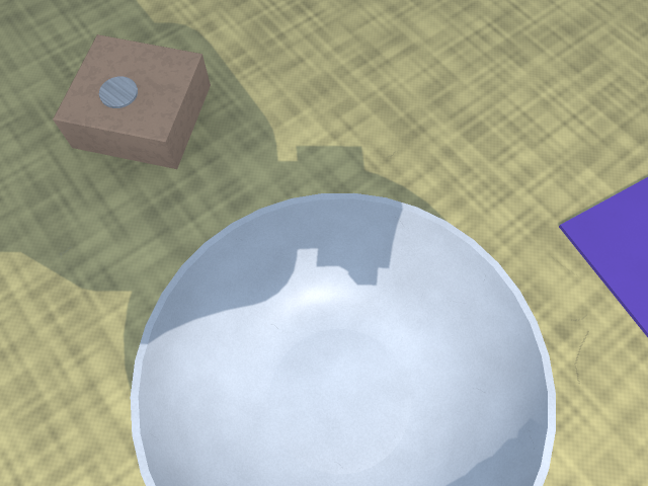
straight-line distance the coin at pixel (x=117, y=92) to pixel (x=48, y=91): 6.7 centimetres
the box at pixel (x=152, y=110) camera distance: 30.3 centimetres
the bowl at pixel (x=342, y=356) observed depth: 27.3 centimetres
